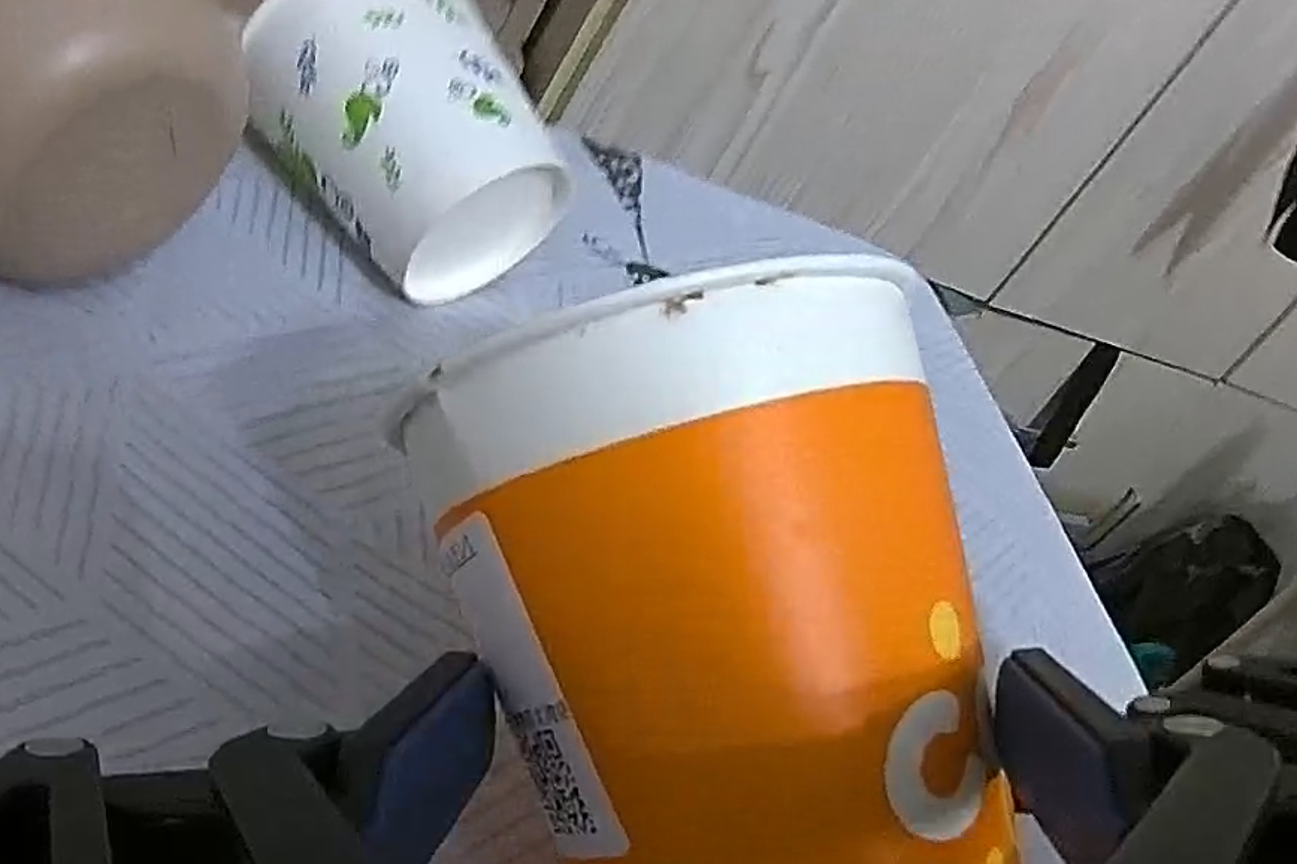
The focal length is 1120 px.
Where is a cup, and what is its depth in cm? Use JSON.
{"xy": [685, 495], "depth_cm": 12.8}
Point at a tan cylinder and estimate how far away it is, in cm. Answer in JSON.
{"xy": [62, 90], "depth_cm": 17.1}
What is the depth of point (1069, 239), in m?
0.832
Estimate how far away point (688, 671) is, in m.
0.128
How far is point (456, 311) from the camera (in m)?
0.286
